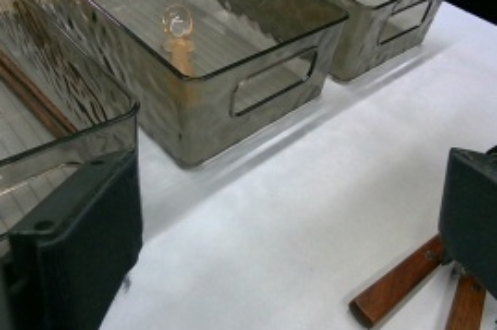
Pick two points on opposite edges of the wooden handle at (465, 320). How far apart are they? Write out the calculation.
Physical size ≈ 1.6 cm
Opposite edges: (449, 317), (480, 323)
Size in pixels = √((480 − 449)² + (323 − 317)²) = 32 px
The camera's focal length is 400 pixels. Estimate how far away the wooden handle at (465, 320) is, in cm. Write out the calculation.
Depth = focal length × physical size ÷ size in pixels = 400 × 1.6 ÷ 32 = 20.0 cm
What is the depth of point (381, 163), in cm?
30.3
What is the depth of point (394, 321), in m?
0.216
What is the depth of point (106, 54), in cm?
27.6
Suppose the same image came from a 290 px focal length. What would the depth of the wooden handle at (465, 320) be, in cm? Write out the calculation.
Depth = focal length × physical size ÷ size in pixels = 290 × 1.6 ÷ 32 = 14.5 cm
